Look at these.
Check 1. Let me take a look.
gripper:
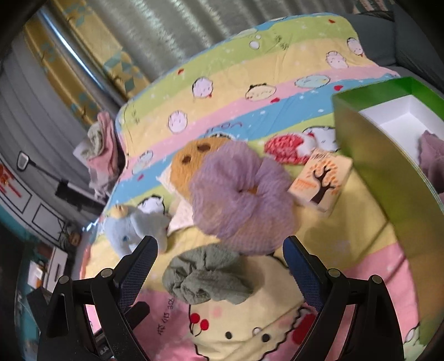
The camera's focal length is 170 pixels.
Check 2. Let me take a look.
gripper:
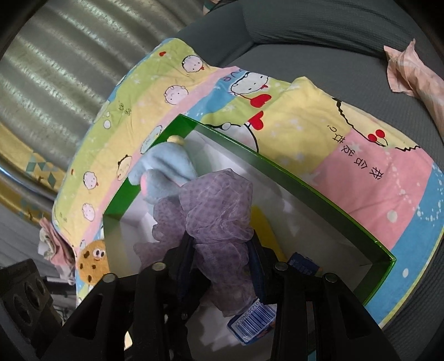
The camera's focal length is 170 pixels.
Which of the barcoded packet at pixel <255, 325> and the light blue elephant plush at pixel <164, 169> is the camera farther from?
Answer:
The light blue elephant plush.
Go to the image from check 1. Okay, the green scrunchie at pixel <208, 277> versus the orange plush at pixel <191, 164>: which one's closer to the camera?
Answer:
The green scrunchie.
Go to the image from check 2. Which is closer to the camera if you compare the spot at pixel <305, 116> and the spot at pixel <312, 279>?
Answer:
The spot at pixel <312, 279>.
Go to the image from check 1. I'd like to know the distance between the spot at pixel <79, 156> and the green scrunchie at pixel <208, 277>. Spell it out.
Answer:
One hundred nineteen centimetres.
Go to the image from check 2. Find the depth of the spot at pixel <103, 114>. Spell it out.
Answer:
Forty-six centimetres.
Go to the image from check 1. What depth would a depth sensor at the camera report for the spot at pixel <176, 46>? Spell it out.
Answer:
Sixty-two centimetres.
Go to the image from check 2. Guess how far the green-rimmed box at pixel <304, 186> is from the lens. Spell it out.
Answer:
Nine centimetres.
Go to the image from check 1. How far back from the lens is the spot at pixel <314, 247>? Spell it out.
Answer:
Fourteen centimetres.
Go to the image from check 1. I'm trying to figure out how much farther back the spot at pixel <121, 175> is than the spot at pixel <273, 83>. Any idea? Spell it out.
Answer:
Thirteen centimetres.
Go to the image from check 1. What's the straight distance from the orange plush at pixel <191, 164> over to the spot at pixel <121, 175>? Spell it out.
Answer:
Forty-seven centimetres.
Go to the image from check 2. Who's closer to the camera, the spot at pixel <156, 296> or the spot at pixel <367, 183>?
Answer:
The spot at pixel <156, 296>.
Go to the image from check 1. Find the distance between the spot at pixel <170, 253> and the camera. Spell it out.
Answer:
Twenty-three centimetres.
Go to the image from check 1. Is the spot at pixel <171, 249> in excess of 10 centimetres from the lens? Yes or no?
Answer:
Yes.
